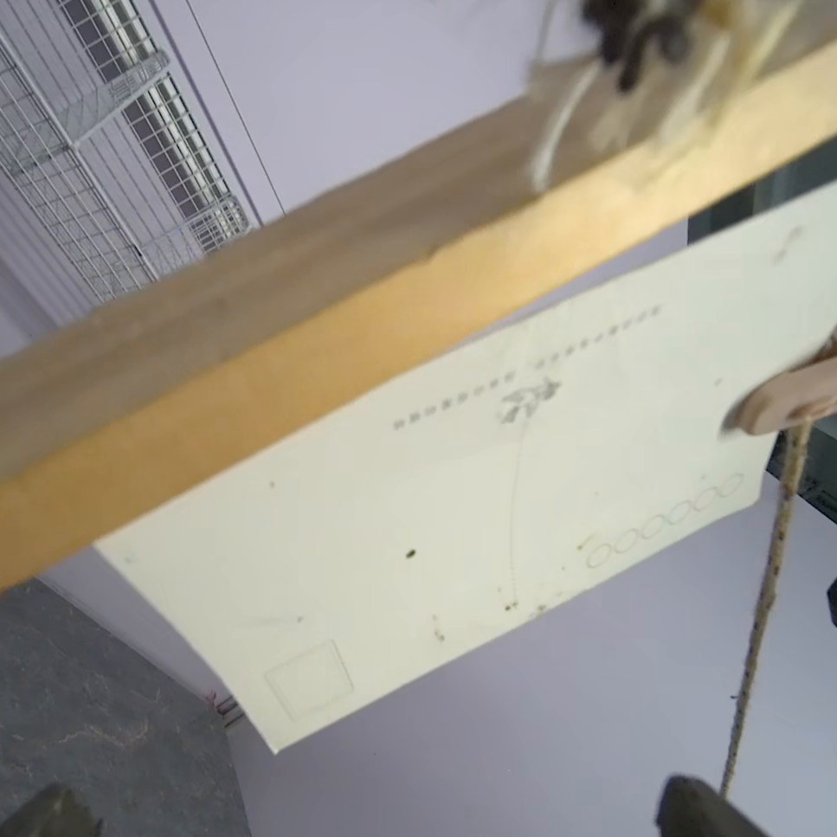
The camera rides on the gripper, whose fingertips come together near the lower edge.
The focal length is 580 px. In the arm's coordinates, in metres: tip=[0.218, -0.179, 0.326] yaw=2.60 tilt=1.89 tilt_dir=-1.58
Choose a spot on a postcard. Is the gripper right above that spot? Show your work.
Postcard: pixel (465, 515)
Where the gripper would land: left of the image
Offset right in the image ≈ -0.029 m, after correcting for the viewing angle (in raw pixels, the point is right of the landing spot)
Offset up in the image ≈ 0.014 m
Image right, in the arm's axes = (cos(yaw), sin(yaw)) = (cos(2.60), sin(2.60)) = (-0.857, 0.516)
Image up, in the arm's axes = (-sin(yaw), cos(yaw)) = (-0.516, -0.857)
Move = offset right × image right + offset up × image up = -0.029 × (-0.857, 0.516) + 0.014 × (-0.516, -0.857) = (0.018, -0.027) m
New position = tip + move = (0.218, -0.179) + (0.018, -0.027) = (0.236, -0.206) m
Distance to move = √(0.018² + (-0.027)²) = 0.032 m
Lined up (within 0.02 m)? 0.032 ≥ 0.02, so no
